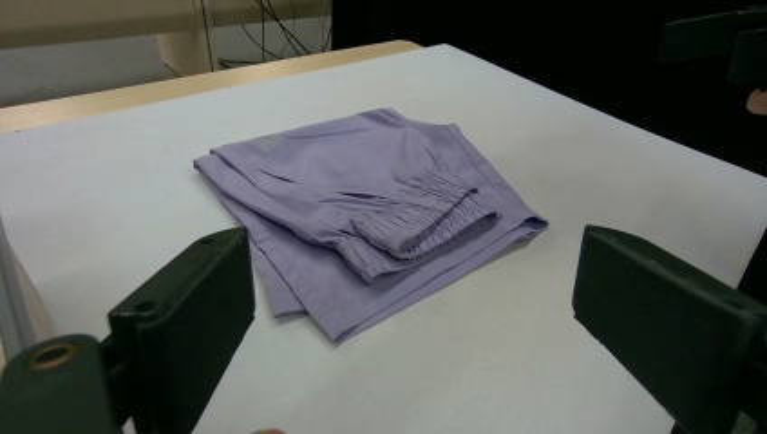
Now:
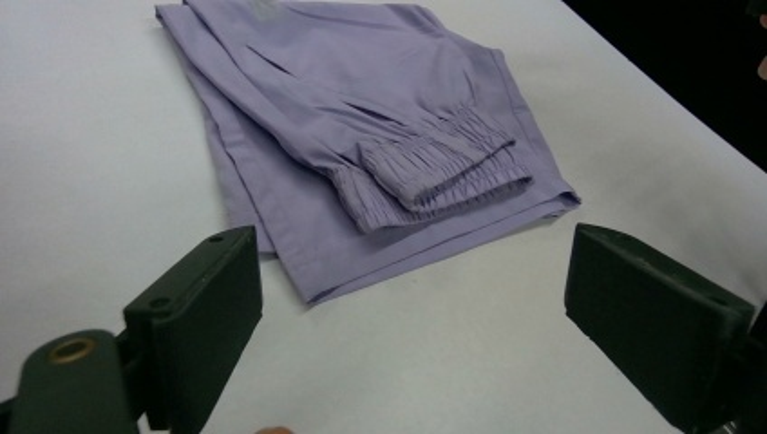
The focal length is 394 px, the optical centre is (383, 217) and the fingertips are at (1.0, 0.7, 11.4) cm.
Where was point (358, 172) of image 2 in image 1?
[356, 240]
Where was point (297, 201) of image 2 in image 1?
[315, 270]
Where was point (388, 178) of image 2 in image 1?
[377, 238]
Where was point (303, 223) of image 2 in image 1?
[321, 284]
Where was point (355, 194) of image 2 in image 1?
[355, 255]
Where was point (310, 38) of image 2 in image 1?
[305, 154]
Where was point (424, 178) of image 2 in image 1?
[404, 231]
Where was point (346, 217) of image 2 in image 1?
[353, 274]
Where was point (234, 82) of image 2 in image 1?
[254, 197]
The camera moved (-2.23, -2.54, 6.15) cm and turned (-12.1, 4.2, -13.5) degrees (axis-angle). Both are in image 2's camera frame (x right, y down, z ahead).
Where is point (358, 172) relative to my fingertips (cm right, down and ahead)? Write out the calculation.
Match in image 1: (356, 240)
Lens distortion: small
Without the rotation = (356, 240) rotated by (12.1, -4.2, 13.5) degrees = (332, 146)
Disparity in x = 332 - 358 = -26 px
Pixels from centre = 332 - 383 = -51 px
Depth = (focal length * move right - pixels from centre * move ahead) / disparity = (394 * (-2.23) - (-51) * 6.15) / (-26) = (-878.62 - (-313.65)) / (-26) = -564.97 / (-26) = 21.7 cm
Right of the camera = (x - centre x) * depth / focal length = (358 - 383) * 21.7 / 394 = -1.4 cm
Down from the camera = (y - centre y) * depth / focal length = (172 - 217) * 21.7 / 394 = -2.5 cm
From the fingertips = (right, down, depth) - fingertips = (-1.4, -2.5, 21.7) - (1.0, 0.7, 11.4) = (-2.4, -3.2, 10.3) cm
Between the fingers? no
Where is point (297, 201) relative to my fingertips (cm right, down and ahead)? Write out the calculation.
Match in image 1: (315, 270)
Lens distortion: small
Without the rotation = (315, 270) rotated by (12.1, -4.2, 13.5) degrees = (284, 166)
Disparity in y = 166 - 201 = -35 px
Pixels from centre = 166 - 217 = -51 px
Depth = (focal length * move down - pixels from centre * move ahead) / disparity = (394 * (-2.54) - (-51) * 6.15) / (-35) = (-1000.76 - (-313.65)) / (-35) = -687.11 / (-35) = 19.6 cm
Right of the camera = (x - centre x) * depth / focal length = (297 - 383) * 19.6 / 394 = -4.3 cm
Down from the camera = (y - centre y) * depth / focal length = (201 - 217) * 19.6 / 394 = -0.8 cm
From the fingertips = (right, down, depth) - fingertips = (-4.3, -0.8, 19.6) - (1.0, 0.7, 11.4) = (-5.3, -1.5, 8.2) cm
Between the fingers? no
